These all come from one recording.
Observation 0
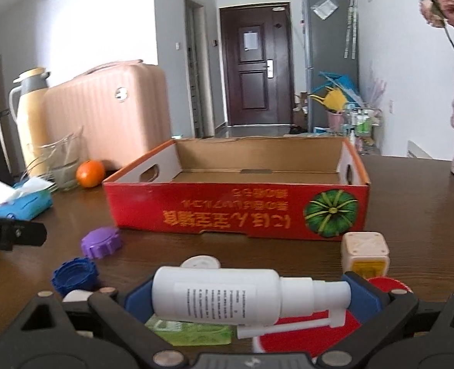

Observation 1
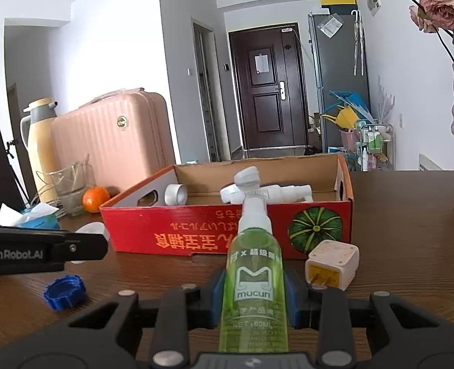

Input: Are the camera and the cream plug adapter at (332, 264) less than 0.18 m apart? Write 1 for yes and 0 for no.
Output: 0
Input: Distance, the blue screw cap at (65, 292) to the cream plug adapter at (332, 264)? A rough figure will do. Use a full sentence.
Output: The distance from the blue screw cap at (65, 292) to the cream plug adapter at (332, 264) is 0.30 m.
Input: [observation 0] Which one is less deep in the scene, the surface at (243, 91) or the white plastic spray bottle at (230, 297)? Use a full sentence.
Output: In the depth comparison of the surface at (243, 91) and the white plastic spray bottle at (230, 297), the closer one is the white plastic spray bottle at (230, 297).
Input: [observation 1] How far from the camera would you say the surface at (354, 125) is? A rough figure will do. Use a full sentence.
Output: The camera sees the surface at (354, 125) at a depth of 2.39 m.
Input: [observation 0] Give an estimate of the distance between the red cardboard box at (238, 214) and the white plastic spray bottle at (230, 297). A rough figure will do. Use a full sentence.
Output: distance from the red cardboard box at (238, 214) to the white plastic spray bottle at (230, 297) is roughly 0.21 m
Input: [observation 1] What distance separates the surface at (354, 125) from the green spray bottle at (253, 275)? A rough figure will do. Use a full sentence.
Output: The 3D distance between the surface at (354, 125) and the green spray bottle at (253, 275) comes to 2.60 m.
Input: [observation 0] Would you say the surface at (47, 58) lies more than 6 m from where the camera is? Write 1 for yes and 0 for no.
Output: 0
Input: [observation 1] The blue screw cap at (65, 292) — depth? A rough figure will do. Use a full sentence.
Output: The distance between the camera and the blue screw cap at (65, 292) comes out to 0.29 m.
